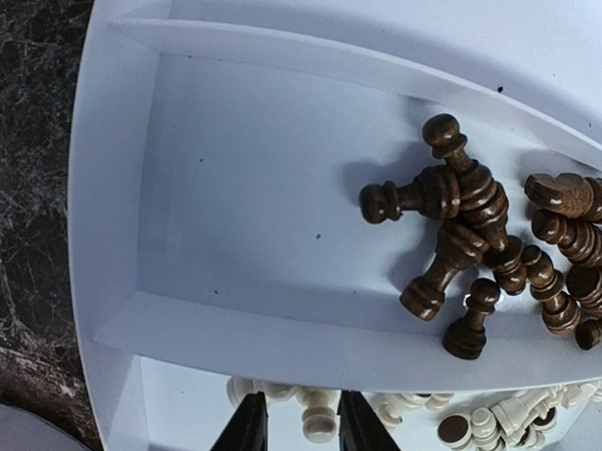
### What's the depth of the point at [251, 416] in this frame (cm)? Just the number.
7.5

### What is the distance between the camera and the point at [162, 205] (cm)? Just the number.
9.7

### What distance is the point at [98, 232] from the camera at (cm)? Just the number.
7.4

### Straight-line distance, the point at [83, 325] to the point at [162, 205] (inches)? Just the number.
1.7

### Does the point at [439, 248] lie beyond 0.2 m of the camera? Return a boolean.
false

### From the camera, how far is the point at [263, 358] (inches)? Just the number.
3.5

